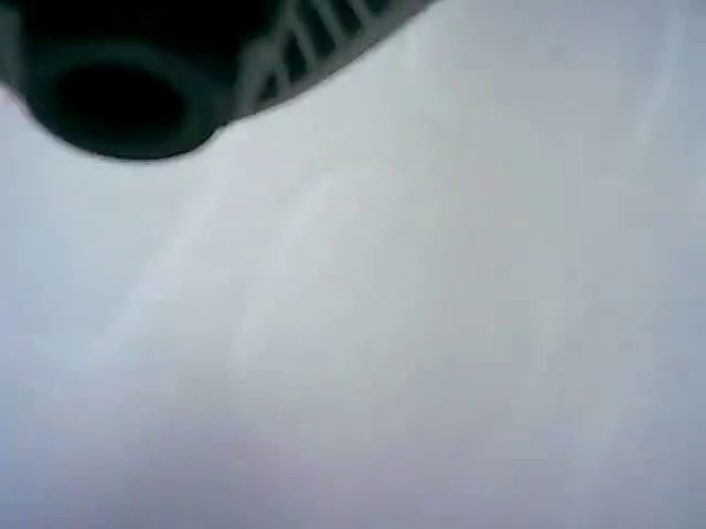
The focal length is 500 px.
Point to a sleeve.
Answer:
(116, 105)

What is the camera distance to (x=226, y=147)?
0.206 meters
